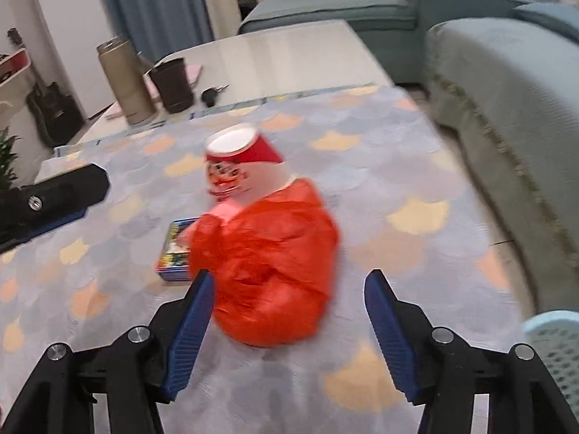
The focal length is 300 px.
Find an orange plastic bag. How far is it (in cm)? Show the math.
Location: (269, 260)
Edge pixels: (246, 207), (297, 339)
Apparent size = sqrt((297 - 246)^2 + (339 - 207)^2) = 142 px
Real size ≈ 9.4 cm
Distance from the camera = focal length * real size / apparent size = 300 * 9.4 / 142 = 19.9 cm
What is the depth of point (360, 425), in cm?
14.1
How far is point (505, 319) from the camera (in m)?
0.164
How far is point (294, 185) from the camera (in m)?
0.203
